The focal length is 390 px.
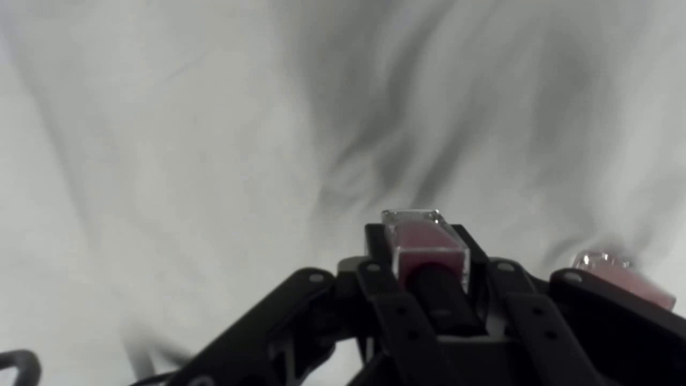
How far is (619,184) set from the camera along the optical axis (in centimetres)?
21.6

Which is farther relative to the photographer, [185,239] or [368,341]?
[185,239]

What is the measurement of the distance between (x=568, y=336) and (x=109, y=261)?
0.815 feet

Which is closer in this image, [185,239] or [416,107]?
[416,107]

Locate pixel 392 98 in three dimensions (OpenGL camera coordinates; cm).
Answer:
(2.4, 5.0, -20.3)

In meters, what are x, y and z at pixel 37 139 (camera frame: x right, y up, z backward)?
(-0.168, 0.031, -0.215)

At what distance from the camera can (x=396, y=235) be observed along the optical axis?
0.150 m

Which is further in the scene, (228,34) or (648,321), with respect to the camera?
(228,34)

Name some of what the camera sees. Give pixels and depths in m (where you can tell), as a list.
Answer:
- nail polish bottle (431, 257): 0.136 m
- black cable (30, 369)
- pink bottle (425, 234): 0.147 m

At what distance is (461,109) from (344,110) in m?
0.061

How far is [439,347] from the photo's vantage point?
8.4 centimetres

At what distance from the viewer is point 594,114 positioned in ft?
0.666

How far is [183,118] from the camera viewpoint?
0.209 metres

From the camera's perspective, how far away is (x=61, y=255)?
0.241m

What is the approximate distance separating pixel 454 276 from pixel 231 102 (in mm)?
143

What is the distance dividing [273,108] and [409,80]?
72 millimetres

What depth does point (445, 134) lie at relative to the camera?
20.9 cm

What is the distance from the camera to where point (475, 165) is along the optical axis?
0.214 metres
